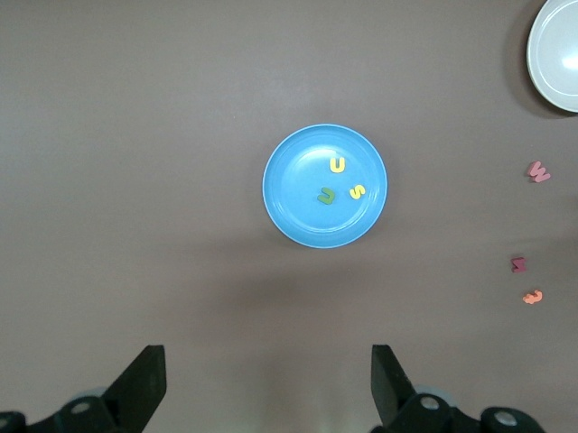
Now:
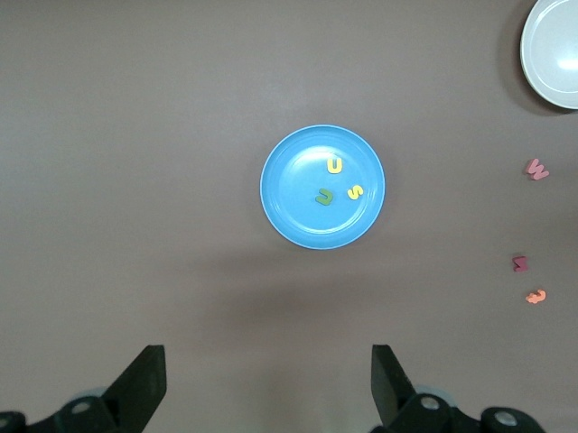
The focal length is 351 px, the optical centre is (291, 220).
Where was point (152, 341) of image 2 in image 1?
[151, 339]
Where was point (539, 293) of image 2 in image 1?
[536, 294]
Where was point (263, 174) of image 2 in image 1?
[265, 172]
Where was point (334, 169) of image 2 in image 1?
[337, 168]
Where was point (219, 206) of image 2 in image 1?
[221, 203]
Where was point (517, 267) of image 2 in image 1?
[515, 268]
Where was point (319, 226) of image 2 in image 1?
[320, 225]
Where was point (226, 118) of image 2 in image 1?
[229, 115]
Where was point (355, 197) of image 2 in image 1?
[357, 196]
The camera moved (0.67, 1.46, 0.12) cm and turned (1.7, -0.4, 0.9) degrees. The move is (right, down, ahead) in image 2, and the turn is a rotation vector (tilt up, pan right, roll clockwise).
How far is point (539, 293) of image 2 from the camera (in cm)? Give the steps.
Match in image 1: (536, 294)
Lens distortion: small
Corrected for the turn = (536, 294) rotated by (-1.7, 0.4, -0.9) degrees = (543, 301)
Shift in y = 301 - 293 = 8 px, too small to triangulate
Depth by eye ~ 60.5 cm
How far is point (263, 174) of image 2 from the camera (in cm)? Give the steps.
Match in image 1: (265, 172)
Lens distortion: small
Corrected for the turn = (265, 172) rotated by (-1.7, 0.4, -0.9) degrees = (267, 183)
Shift in y = 183 - 174 = 9 px, too small to triangulate
Depth by eye ~ 54.8 cm
